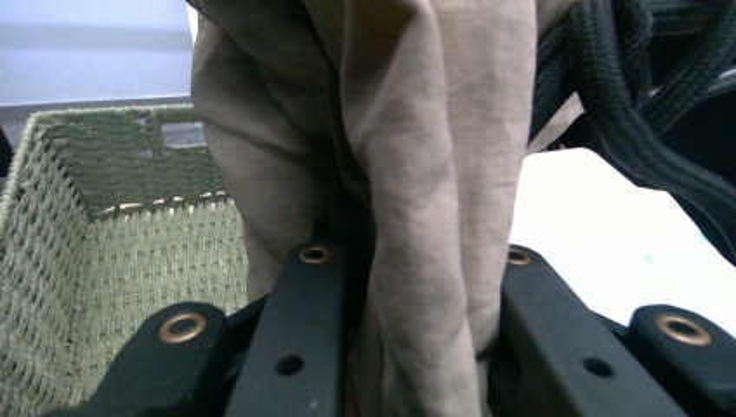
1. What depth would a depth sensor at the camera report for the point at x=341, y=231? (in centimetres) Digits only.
8.8
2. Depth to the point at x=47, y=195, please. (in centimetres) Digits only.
29.3
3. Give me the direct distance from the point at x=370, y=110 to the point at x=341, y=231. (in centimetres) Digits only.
3.5
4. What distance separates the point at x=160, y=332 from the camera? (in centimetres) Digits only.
6.1
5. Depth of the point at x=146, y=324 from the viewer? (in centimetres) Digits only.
6.2
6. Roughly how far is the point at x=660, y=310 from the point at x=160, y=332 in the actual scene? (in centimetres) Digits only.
8.5
